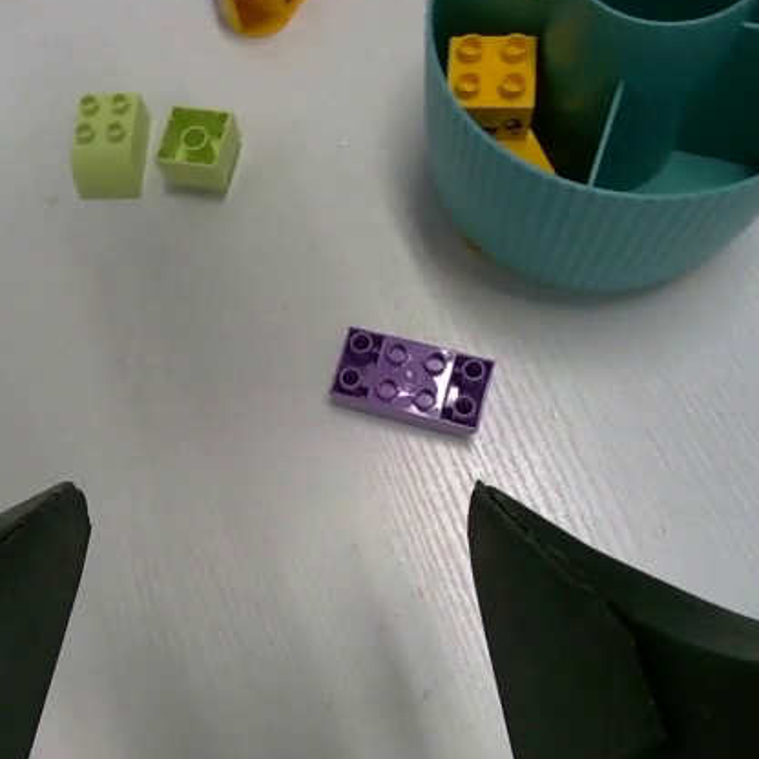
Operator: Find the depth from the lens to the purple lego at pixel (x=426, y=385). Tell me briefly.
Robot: The purple lego at pixel (x=426, y=385) sits about 29.5 centimeters away.
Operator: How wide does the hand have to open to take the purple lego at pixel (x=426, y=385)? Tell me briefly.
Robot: I'd put it at 3.3 centimeters.
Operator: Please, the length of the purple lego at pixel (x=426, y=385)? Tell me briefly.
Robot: 6.3 centimeters.
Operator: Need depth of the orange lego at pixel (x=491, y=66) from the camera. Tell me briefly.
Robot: Approximately 26.3 centimeters.
